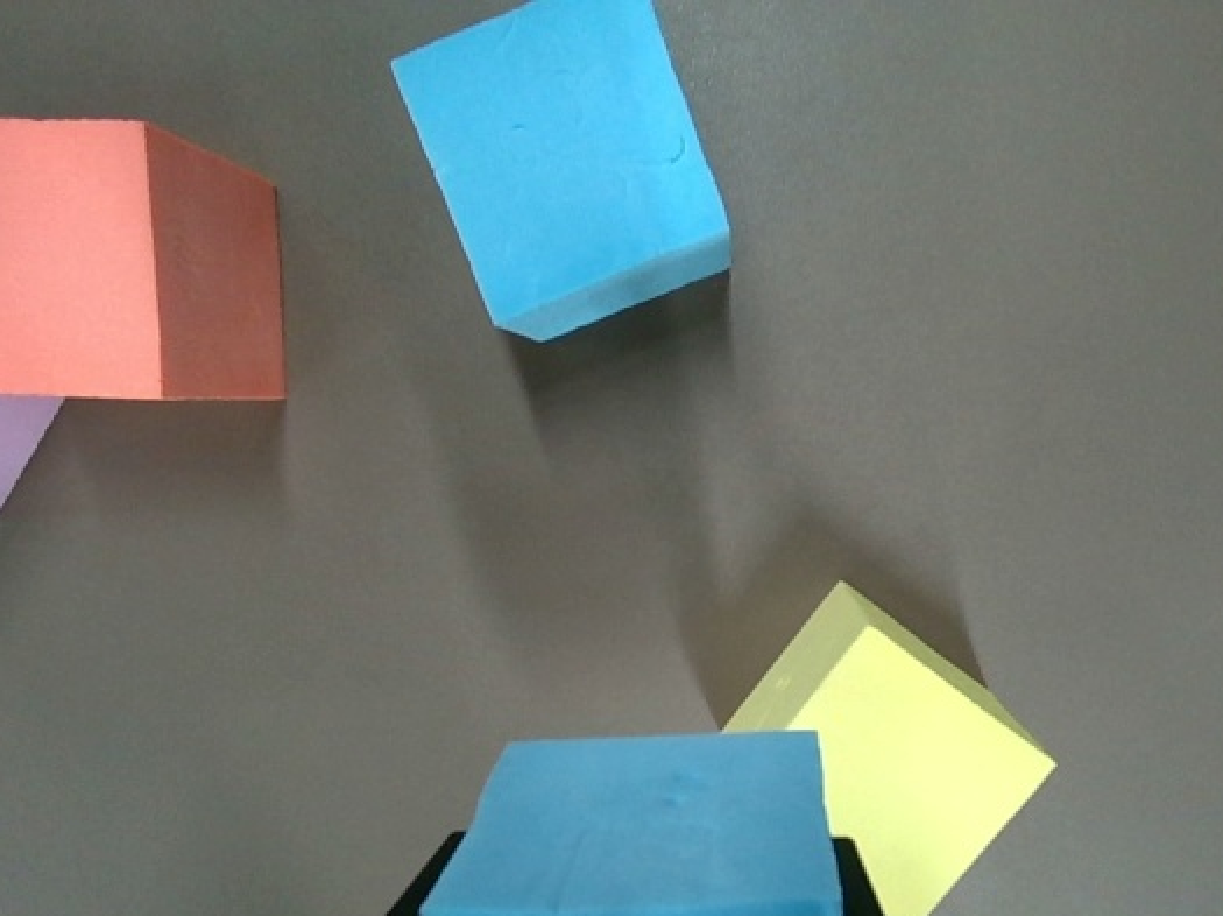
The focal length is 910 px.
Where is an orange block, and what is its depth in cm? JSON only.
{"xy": [94, 257], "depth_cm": 20.5}
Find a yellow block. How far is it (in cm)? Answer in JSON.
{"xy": [898, 781], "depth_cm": 22.6}
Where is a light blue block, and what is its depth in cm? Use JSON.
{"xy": [644, 865], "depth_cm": 13.0}
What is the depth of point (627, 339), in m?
0.266
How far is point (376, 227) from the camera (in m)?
0.261
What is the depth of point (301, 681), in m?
0.286
